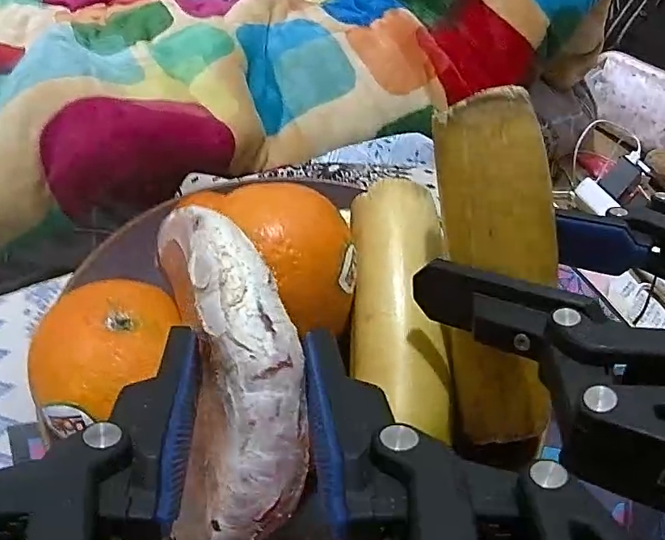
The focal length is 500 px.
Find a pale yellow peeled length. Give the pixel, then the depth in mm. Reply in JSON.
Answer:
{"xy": [396, 310], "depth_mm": 162}

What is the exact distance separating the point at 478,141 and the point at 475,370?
0.068 m

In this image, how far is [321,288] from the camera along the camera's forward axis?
15.3 centimetres

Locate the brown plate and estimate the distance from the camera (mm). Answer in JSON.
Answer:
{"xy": [125, 253], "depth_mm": 202}

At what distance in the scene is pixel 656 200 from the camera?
153 mm

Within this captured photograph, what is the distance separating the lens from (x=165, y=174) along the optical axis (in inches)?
13.62

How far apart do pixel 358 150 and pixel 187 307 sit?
340 mm

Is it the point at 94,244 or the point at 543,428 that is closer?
the point at 543,428

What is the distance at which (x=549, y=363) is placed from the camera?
10.2 cm

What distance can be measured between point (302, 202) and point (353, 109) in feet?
1.060

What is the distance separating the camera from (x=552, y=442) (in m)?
0.186

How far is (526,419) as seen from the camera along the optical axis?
0.144 metres

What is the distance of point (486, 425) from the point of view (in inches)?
5.81

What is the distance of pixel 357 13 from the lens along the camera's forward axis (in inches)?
22.06

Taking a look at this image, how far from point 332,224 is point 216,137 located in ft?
0.801

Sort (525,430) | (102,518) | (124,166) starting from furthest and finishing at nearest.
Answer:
(124,166) → (525,430) → (102,518)

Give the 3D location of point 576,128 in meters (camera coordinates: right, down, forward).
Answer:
(0.366, -0.195, 0.649)

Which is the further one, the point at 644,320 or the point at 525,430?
the point at 644,320

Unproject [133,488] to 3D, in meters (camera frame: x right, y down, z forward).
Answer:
(-0.030, 0.036, 0.070)
